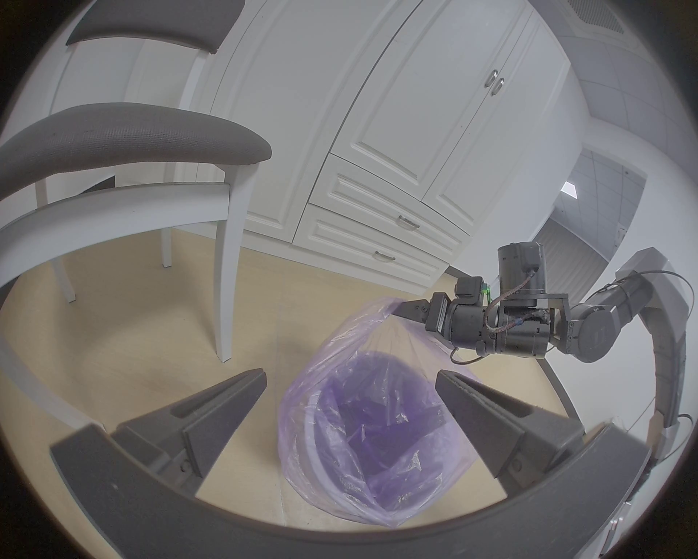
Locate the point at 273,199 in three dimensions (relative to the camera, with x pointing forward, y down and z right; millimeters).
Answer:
(592, -277, -260)

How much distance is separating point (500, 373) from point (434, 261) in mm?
792

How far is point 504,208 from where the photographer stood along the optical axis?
1.398 m

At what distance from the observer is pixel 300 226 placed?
0.679 m

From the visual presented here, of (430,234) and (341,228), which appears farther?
(430,234)

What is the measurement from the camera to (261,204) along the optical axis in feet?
1.945

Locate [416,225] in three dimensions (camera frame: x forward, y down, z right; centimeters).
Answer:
(74.4, -22.8, 28.3)

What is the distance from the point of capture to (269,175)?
0.536 meters

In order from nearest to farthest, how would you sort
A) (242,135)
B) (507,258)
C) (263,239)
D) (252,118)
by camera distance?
(242,135) → (507,258) → (252,118) → (263,239)

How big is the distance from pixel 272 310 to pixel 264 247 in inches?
11.79

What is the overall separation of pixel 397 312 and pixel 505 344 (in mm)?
139

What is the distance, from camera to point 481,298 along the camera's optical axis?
8.07 inches

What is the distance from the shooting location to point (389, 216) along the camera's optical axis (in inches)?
27.78

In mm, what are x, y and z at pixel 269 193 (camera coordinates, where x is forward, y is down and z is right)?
(574, -294, -267)

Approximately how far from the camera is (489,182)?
2.202 ft

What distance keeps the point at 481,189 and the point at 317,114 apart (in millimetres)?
737

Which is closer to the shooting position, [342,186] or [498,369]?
[342,186]

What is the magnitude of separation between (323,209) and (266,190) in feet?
0.679

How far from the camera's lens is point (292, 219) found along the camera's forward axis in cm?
65.3

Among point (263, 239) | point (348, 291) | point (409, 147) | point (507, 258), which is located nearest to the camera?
point (507, 258)

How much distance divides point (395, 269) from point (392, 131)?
592mm

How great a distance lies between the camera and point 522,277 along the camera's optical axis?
154mm

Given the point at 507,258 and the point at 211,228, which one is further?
the point at 211,228
